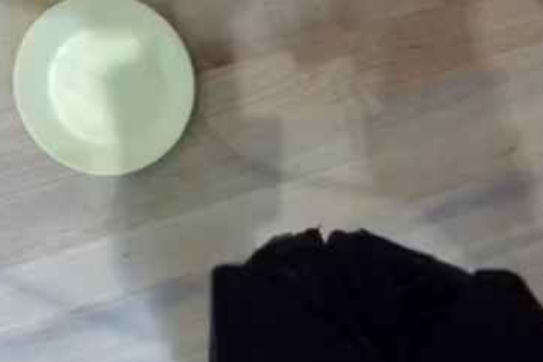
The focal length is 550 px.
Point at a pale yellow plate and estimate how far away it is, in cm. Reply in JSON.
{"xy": [104, 70], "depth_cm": 35.5}
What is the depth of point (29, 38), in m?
0.342
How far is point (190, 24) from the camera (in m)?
0.361
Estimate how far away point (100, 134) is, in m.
0.367
